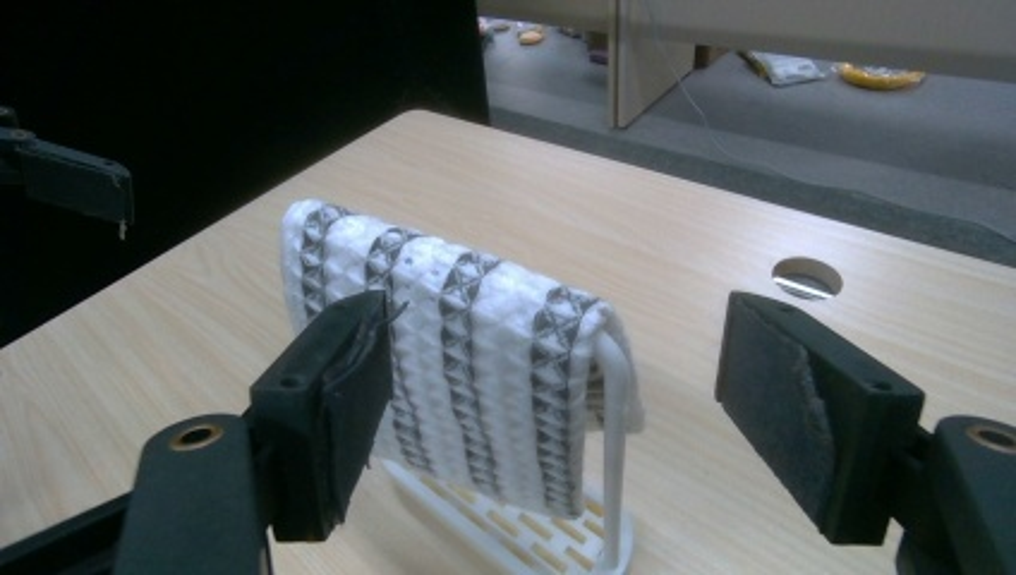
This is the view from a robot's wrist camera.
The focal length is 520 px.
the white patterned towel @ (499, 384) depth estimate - 6.7 inches
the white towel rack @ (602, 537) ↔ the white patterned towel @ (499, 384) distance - 6.2 inches
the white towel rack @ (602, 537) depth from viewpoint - 10.9 inches
